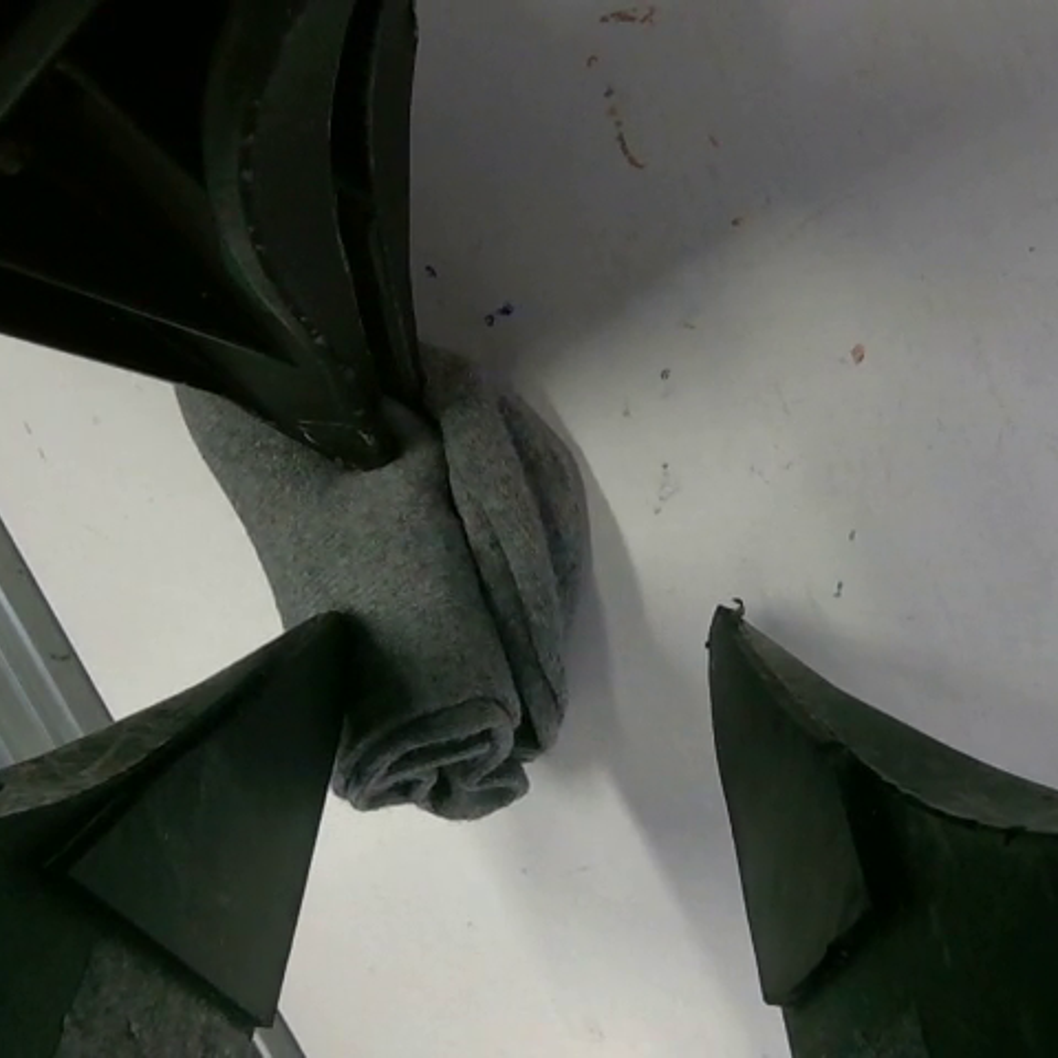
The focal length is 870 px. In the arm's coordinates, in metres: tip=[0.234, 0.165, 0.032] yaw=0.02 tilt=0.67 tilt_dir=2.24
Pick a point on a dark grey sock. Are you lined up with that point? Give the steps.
Dark grey sock: pixel (452, 545)
Where the gripper would land, going straight down: (524, 632)
Gap right in the image ≈ -0.014 m
Gap up in the image ≈ 0.014 m
Image right, in the arm's axes = (cos(yaw), sin(yaw)) = (cos(0.02), sin(0.02)) = (1.000, 0.020)
Image up, in the arm's axes = (-sin(yaw), cos(yaw)) = (-0.020, 1.000)
Move = gap right × image right + gap up × image up = -0.014 × (1.000, 0.020) + 0.014 × (-0.020, 1.000) = (-0.014, 0.014) m
Target = tip + move = (0.234, 0.165) + (-0.014, 0.014) = (0.220, 0.179) m
Distance to move = √((-0.014)² + 0.014²) = 0.01980 m
Lined up (within 0.02 m)? 0.01980 < 0.02, so yes
